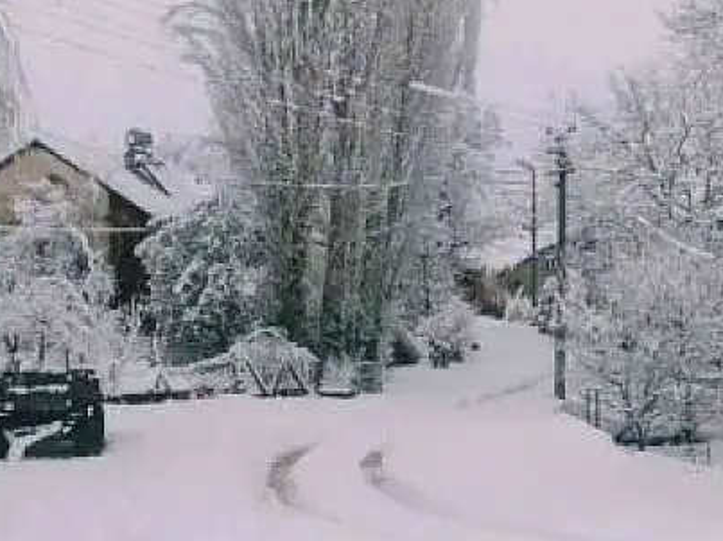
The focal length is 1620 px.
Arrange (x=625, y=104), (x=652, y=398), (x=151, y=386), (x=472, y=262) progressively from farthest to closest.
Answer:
1. (x=472, y=262)
2. (x=625, y=104)
3. (x=151, y=386)
4. (x=652, y=398)

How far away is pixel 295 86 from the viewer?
36867 millimetres

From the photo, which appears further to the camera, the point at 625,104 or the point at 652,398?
the point at 625,104

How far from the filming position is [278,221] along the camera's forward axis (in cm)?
3725

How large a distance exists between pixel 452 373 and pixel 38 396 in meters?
27.0

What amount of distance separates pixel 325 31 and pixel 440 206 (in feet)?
19.8

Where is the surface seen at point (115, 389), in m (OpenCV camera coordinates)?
(-5.24, 2.56, 35.19)

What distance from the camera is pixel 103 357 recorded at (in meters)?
38.4

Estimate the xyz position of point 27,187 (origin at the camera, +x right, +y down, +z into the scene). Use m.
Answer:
(-10.73, -2.68, 53.45)

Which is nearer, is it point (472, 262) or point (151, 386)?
point (151, 386)

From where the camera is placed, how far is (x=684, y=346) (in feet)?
92.9

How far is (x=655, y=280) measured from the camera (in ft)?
93.4

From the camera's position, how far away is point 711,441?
29.9m

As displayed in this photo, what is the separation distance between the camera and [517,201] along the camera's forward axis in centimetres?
6733

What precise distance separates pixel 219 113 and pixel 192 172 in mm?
4318

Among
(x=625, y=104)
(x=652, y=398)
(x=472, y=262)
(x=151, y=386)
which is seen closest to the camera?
(x=652, y=398)

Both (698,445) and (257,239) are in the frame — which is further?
(257,239)

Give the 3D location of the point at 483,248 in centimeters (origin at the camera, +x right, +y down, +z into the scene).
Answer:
(444, -81, 5879)

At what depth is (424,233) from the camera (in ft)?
131

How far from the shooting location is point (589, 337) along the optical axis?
29.6 meters

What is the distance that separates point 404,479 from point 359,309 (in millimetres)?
20357

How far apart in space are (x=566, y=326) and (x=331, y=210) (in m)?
8.79

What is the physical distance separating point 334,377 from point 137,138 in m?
32.3
